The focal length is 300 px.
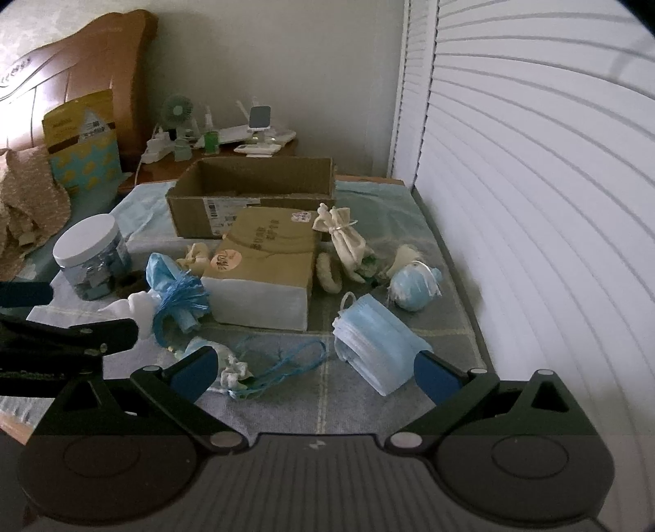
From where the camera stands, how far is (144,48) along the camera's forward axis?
0.663 metres

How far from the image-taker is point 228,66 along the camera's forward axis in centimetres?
81.6

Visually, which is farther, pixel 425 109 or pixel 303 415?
pixel 425 109

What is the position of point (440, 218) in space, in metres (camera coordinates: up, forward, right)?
(0.097, 0.437, 0.188)

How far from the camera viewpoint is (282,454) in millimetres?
49

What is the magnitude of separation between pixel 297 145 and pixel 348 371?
0.951 meters

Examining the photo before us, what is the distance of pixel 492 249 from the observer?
28.2 centimetres

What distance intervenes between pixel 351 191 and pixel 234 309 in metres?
0.322

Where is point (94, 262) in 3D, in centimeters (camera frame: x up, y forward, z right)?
(2.3, 28.8, -26.3)

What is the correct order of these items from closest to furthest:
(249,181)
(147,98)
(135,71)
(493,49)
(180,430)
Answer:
1. (180,430)
2. (493,49)
3. (249,181)
4. (135,71)
5. (147,98)

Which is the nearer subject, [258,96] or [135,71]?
[135,71]

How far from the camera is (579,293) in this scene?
0.151m

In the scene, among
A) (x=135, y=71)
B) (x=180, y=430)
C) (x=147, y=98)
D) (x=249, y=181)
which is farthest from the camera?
(x=147, y=98)

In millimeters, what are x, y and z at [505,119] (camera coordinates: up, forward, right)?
(163, 232, 189)

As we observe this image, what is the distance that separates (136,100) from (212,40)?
329 mm

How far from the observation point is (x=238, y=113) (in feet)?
3.066

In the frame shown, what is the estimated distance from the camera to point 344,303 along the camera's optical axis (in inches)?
11.62

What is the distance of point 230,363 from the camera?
0.758 ft

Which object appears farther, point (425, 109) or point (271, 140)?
point (271, 140)

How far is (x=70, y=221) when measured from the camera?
0.609 metres

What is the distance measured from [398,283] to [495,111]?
0.724 feet

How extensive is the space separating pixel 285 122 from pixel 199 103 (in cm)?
32.9

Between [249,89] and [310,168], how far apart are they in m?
0.678
